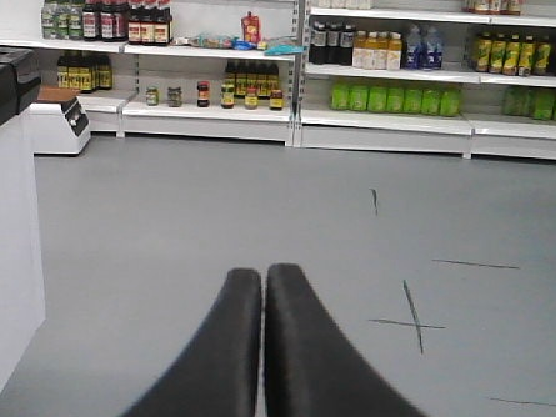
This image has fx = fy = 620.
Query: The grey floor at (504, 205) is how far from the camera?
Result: About 8.9ft
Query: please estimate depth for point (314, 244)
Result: About 7.5ft
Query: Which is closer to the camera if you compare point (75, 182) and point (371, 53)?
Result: Point (75, 182)
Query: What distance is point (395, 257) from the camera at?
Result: About 7.3ft
